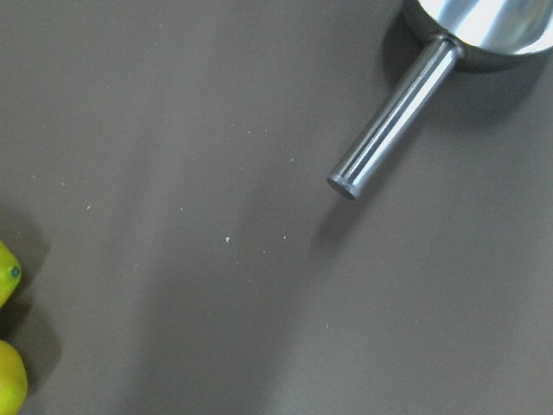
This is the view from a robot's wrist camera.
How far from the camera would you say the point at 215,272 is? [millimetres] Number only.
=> 258
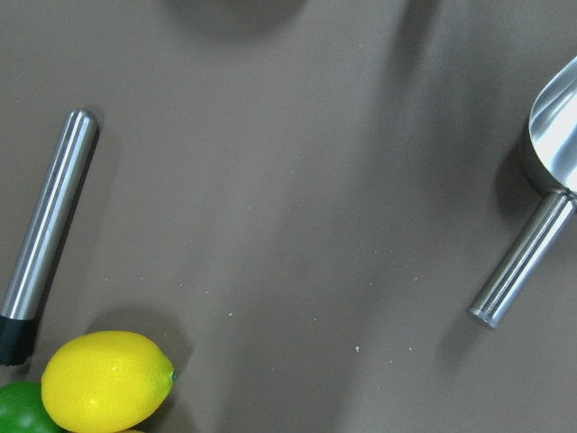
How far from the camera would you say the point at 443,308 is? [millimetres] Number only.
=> 296
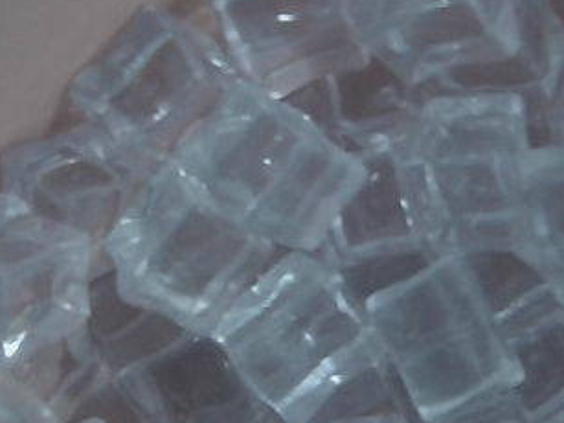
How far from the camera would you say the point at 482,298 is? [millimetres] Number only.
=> 159
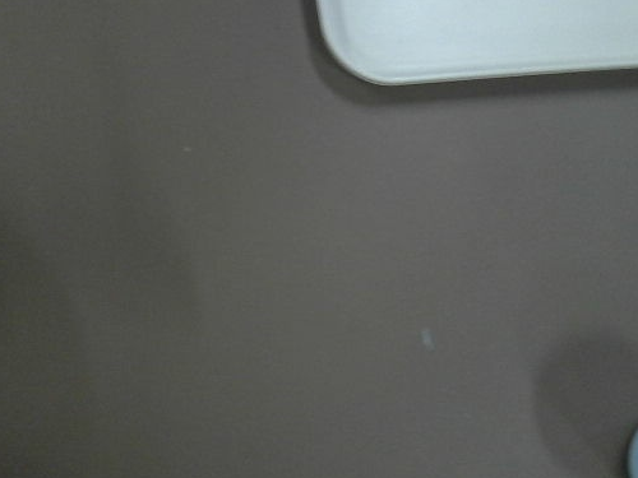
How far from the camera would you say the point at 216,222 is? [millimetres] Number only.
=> 297
